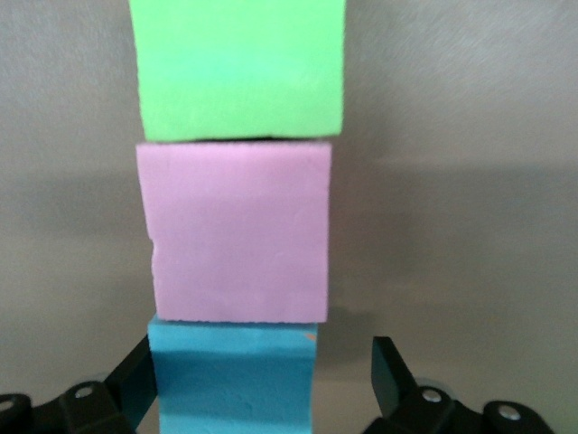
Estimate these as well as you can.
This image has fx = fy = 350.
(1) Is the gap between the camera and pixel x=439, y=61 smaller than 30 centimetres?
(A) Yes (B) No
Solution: (A)
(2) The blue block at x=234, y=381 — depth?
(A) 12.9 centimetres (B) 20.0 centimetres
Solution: (A)
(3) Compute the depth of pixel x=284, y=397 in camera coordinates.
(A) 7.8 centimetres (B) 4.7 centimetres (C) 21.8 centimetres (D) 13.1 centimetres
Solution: (D)
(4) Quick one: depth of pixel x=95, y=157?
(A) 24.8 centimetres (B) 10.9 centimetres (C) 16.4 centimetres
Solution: (C)
